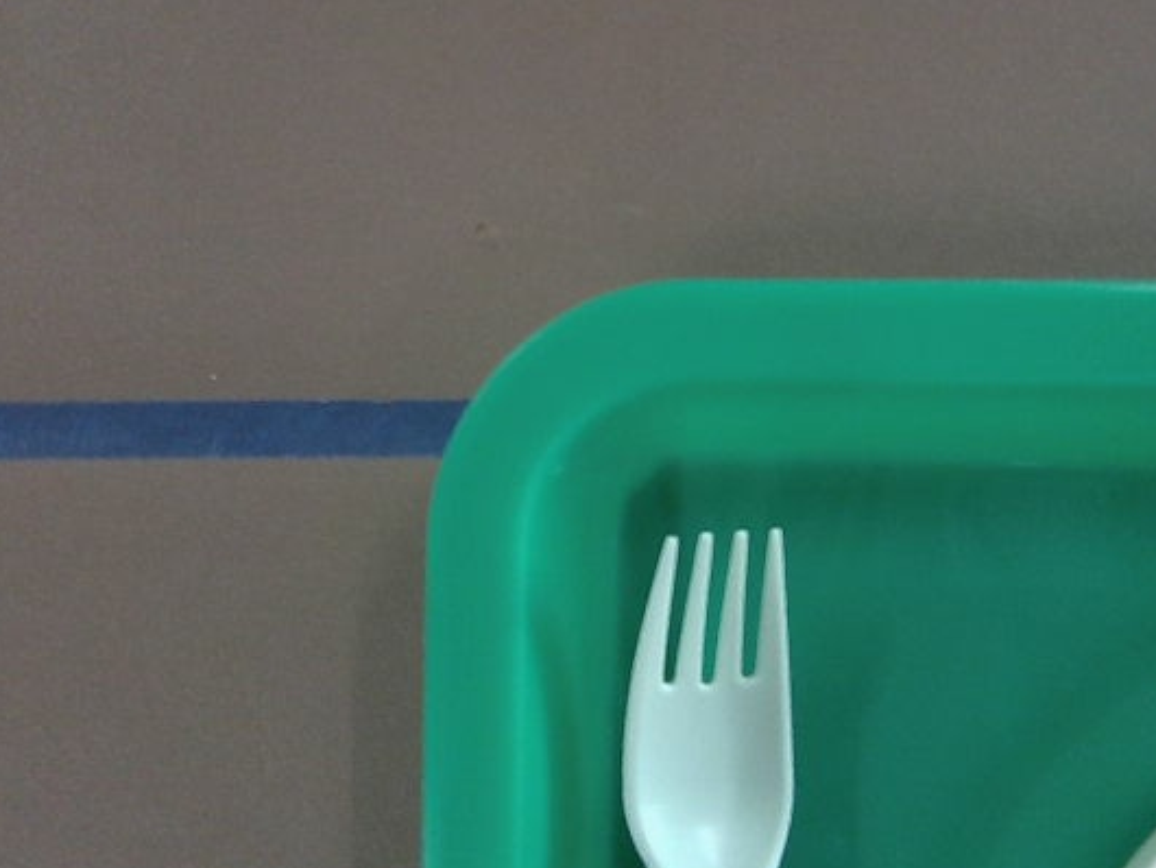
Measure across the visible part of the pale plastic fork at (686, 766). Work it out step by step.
Physical span ~ 2.5 cm
Opposite edges: (622, 766), (792, 766)
Apparent span = 792 - 622 = 170 px
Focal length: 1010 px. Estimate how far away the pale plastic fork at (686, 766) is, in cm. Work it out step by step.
Depth = focal length * physical span / apparent span = 1010 * 2.5 / 170 = 14.9 cm
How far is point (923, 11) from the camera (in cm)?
16.9
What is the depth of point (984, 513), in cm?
16.7
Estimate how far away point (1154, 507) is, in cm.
16.6
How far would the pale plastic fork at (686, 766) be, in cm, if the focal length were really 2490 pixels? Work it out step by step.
Depth = focal length * physical span / apparent span = 2490 * 2.5 / 170 = 36.6 cm
